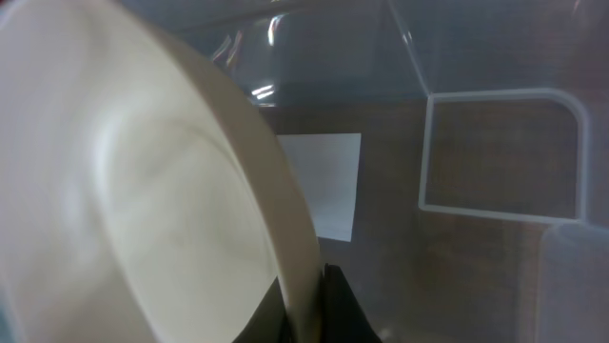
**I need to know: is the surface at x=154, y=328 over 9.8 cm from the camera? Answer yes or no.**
yes

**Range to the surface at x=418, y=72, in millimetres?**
~202 mm

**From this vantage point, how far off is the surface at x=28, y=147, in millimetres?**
~170 mm

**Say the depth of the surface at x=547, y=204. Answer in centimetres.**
~15.8 cm

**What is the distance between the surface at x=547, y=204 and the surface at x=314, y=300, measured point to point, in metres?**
~0.147 m

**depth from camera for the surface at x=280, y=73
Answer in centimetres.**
~25.3 cm

